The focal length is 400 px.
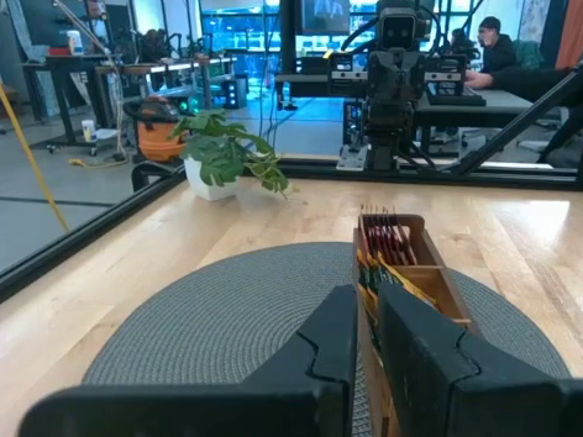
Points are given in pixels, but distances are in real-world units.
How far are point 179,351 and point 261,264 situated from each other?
0.15 m

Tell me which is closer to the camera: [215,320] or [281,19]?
[215,320]

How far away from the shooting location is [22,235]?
2333mm

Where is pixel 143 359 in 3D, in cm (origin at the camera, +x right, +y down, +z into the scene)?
(-11.9, 11.5, 33.3)

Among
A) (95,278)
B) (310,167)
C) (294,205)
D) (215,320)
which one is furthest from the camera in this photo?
(310,167)

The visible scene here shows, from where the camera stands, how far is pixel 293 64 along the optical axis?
1.23 metres

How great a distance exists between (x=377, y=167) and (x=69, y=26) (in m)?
3.94

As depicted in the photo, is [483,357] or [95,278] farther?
[95,278]

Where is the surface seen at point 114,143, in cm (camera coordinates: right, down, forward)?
(-162.5, -69.0, 384.3)

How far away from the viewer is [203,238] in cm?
53.5

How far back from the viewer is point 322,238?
20.74 inches

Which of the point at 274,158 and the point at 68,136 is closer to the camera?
the point at 274,158

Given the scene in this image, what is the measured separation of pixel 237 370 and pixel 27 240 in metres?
2.38

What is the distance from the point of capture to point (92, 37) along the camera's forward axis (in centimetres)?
357.2

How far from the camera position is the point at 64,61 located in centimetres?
362.5

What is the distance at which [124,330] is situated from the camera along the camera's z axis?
0.37 m

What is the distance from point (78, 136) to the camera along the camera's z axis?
3.93 m

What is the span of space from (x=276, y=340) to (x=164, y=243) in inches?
9.48

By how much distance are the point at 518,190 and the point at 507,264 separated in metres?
0.29

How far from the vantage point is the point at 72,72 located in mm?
3695

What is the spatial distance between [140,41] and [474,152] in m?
3.61

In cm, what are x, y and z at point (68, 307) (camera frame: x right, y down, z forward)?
(-21.5, 8.7, 40.5)

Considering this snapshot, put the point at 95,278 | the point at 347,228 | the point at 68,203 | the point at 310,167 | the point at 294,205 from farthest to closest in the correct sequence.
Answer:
1. the point at 68,203
2. the point at 310,167
3. the point at 294,205
4. the point at 347,228
5. the point at 95,278
